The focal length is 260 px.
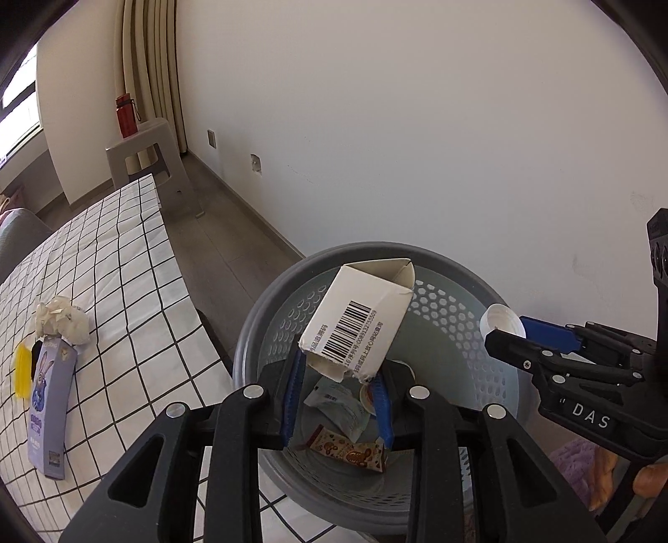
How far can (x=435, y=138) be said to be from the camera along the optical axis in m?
0.312

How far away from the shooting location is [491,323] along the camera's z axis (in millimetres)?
157

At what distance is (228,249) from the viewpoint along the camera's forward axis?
0.889 m

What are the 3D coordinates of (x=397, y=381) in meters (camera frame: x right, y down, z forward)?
(0.022, 0.034, 0.083)

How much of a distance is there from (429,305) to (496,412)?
0.246 meters

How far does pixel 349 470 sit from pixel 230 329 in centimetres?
52.4

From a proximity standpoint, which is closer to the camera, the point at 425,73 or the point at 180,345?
the point at 180,345

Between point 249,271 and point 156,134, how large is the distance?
2.179 ft

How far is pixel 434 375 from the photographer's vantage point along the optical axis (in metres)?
0.328

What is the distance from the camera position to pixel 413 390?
0.075m

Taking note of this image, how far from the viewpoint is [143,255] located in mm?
258

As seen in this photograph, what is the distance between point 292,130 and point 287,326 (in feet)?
1.698

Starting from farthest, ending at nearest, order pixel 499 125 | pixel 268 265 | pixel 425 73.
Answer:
pixel 268 265 > pixel 425 73 > pixel 499 125

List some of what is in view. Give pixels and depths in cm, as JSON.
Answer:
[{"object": "perforated plastic basket", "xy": [456, 327], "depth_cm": 28.2}]

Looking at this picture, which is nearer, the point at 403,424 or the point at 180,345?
the point at 403,424

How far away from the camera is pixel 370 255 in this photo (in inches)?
10.41

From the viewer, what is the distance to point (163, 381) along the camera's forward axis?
170 mm

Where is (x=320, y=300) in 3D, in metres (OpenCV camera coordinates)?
(-0.016, 0.016, 0.277)
